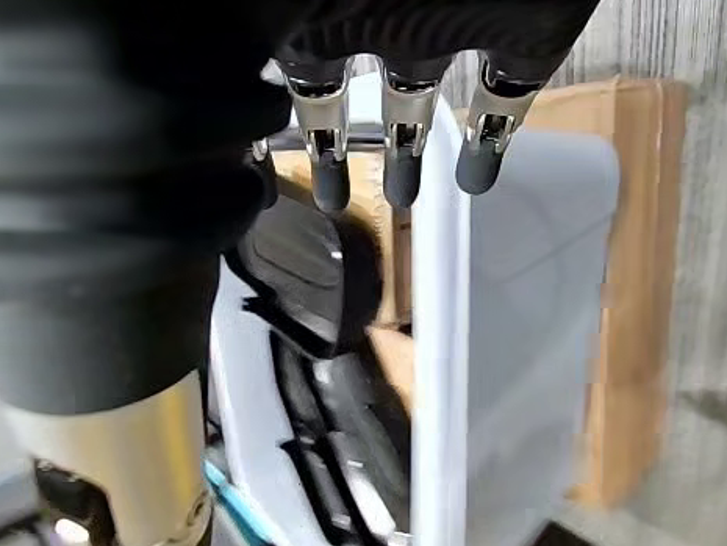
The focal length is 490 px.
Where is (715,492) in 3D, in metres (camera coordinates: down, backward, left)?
(0.266, -0.586, -0.427)

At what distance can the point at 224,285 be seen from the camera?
1.906 ft

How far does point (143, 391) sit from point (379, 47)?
0.063 m

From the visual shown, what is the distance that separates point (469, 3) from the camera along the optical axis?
0.239 ft

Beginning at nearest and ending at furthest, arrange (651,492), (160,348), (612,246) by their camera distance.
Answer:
(160,348) → (612,246) → (651,492)

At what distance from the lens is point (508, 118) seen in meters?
0.128

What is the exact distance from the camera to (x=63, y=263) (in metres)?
0.052

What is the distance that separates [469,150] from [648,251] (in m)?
0.440

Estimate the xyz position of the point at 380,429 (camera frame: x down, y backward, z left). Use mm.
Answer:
(150, -468, -17)

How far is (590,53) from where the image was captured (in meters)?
0.564

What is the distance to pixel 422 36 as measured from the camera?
80 mm

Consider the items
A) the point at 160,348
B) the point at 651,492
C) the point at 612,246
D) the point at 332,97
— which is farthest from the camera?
the point at 651,492

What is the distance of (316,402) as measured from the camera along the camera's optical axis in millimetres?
526

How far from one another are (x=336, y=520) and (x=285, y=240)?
307 millimetres

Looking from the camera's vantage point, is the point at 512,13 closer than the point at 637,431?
Yes

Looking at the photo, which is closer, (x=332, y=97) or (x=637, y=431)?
(x=332, y=97)

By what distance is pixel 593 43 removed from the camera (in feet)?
1.832

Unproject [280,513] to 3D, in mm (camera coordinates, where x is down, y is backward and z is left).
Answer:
(293, -600, 100)

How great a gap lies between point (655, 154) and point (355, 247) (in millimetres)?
321

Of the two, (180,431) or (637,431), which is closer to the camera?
(180,431)

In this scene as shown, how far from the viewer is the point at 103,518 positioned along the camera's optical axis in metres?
0.071

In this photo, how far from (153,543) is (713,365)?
0.644m
